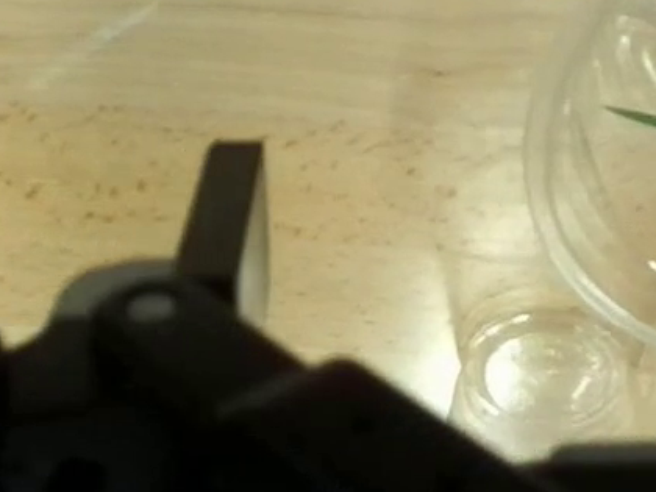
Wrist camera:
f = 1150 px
Estimate, in the real 3D scene, the distance from the point at (146, 131) to the point at (420, 249). Round it. Tell me briefly.
Answer: distance from the point at (146, 131) to the point at (420, 249) is roughly 0.09 metres
Compute the depth of the point at (25, 108) in camera coordinates. Round it. Tell me briefly.
Answer: The point at (25, 108) sits 0.33 metres from the camera.
Depth of the point at (486, 414) from the viewer? Round it. Tell me briefly.
Answer: Relative to the camera, the point at (486, 414) sits at a depth of 0.38 metres.
